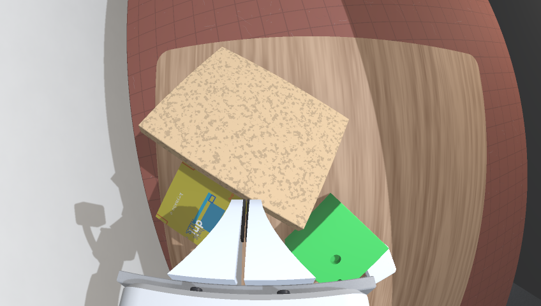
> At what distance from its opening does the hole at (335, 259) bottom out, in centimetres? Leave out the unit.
0.6
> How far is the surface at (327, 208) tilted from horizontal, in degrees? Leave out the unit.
90
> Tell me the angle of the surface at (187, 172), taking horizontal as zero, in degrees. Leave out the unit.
0
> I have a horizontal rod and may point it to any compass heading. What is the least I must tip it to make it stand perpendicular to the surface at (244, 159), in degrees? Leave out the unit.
57
